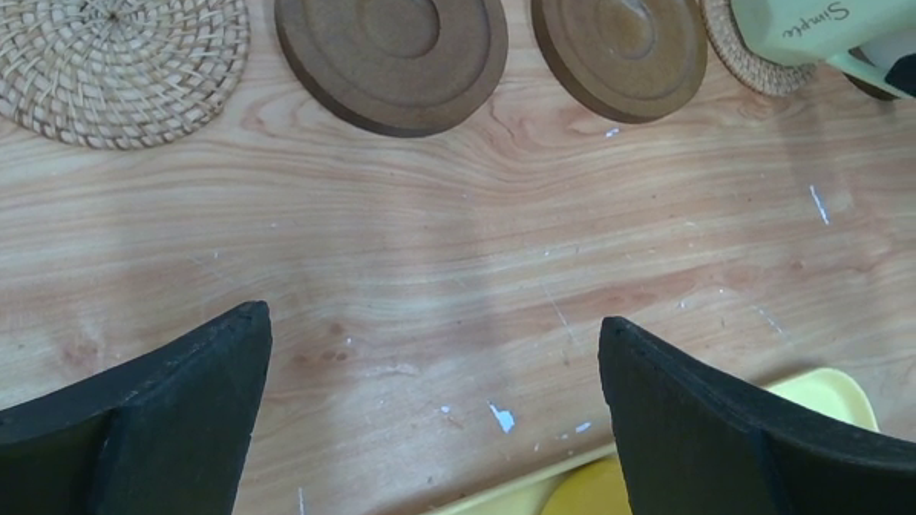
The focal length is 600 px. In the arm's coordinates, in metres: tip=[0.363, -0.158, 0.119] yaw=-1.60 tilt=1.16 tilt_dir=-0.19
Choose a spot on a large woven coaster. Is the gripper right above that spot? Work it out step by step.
Large woven coaster: pixel (94, 20)
Spot straight below the gripper: (344, 353)
Error right in the picture ≈ -0.109 m
Error up in the picture ≈ 0.120 m
Picture right, in the arm's axes = (cos(yaw), sin(yaw)) = (cos(-1.60), sin(-1.60)) = (-0.029, -1.000)
Picture up, in the arm's axes = (-sin(yaw), cos(yaw)) = (1.000, -0.029)
Move = error right * picture right + error up * picture up = -0.109 * (-0.029, -1.000) + 0.120 * (1.000, -0.029) = (0.123, 0.106) m
Goal = tip + move = (0.363, -0.158) + (0.123, 0.106) = (0.486, -0.052) m
Length of the move = sqrt(0.123^2 + 0.106^2) = 0.162 m
Lined up (within 0.02 m)? 0.162 >= 0.02, so no
